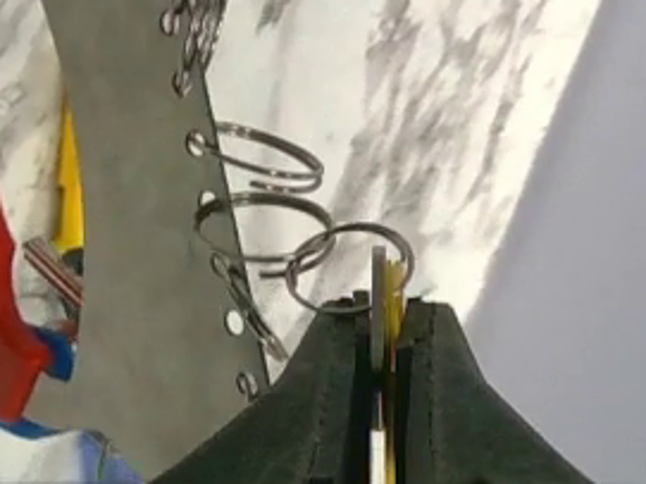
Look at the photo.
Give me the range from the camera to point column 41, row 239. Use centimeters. 34.9 cm
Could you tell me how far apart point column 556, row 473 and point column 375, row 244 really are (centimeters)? 45.6 cm
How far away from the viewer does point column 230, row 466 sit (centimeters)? 8.4 cm
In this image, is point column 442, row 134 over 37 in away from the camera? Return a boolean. false
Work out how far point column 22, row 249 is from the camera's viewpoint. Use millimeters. 339 mm
